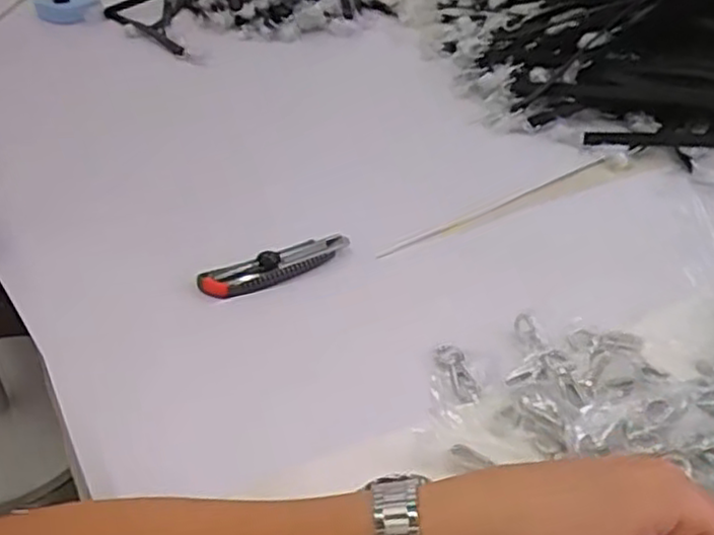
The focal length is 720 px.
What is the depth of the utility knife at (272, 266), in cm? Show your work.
Edge pixels: (201, 291), (348, 242)
Physical span parallel to the image plane ≈ 14.4 cm
Span in the image = √((348 − 201)² + (291 − 242)²) = 155 px
Distance from the camera = focal length × physical span ÷ span in the image = 720 × 14.4 ÷ 155 = 66.9 cm
